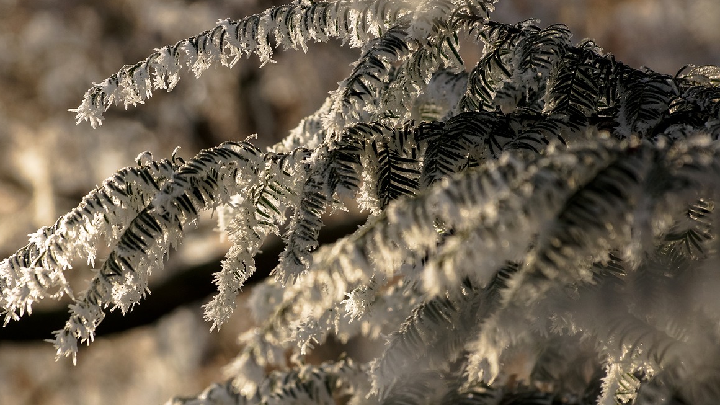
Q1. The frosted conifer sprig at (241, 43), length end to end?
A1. approx. 170 millimetres

